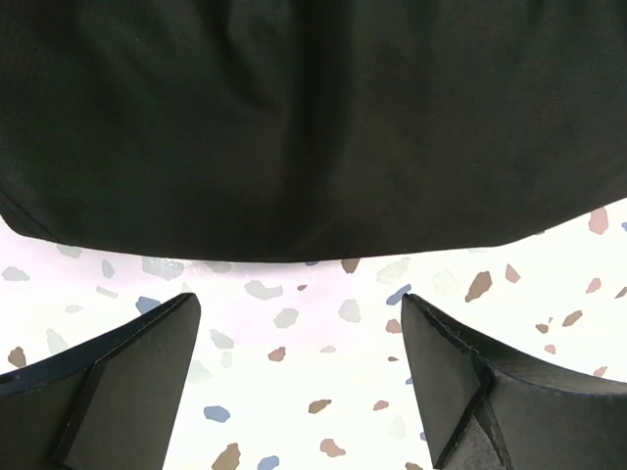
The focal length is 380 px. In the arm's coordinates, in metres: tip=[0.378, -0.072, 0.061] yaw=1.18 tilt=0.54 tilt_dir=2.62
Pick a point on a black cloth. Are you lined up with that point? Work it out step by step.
Black cloth: at (201, 129)
Going straight down, the gripper lands at: (295, 259)
Gap right in the picture ≈ -0.040 m
Gap up in the picture ≈ 0.063 m
Picture right, in the arm's axes = (cos(yaw), sin(yaw)) = (cos(1.18), sin(1.18)) = (0.381, 0.925)
Picture up, in the arm's axes = (-sin(yaw), cos(yaw)) = (-0.925, 0.381)
Move = gap right × picture right + gap up × picture up = -0.040 × (0.381, 0.925) + 0.063 × (-0.925, 0.381) = (-0.074, -0.013) m
Goal = tip + move = (0.378, -0.072) + (-0.074, -0.013) = (0.304, -0.085) m
Distance to move = √((-0.074)² + (-0.013)²) = 0.075 m
Lined up (within 0.02 m)? 0.075 ≥ 0.02, so no
